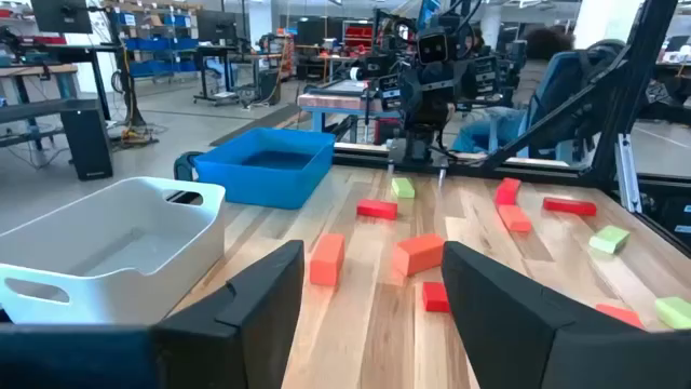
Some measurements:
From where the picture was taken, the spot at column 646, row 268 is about 43.6 centimetres away.
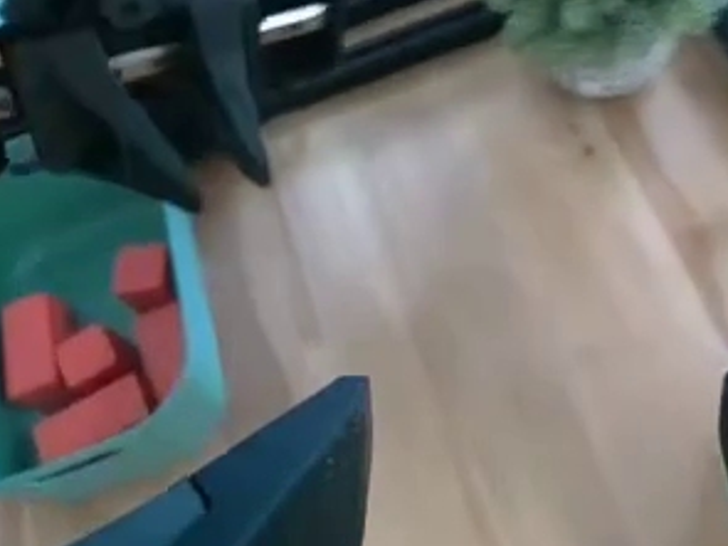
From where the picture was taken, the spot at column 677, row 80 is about 49.3 centimetres away.
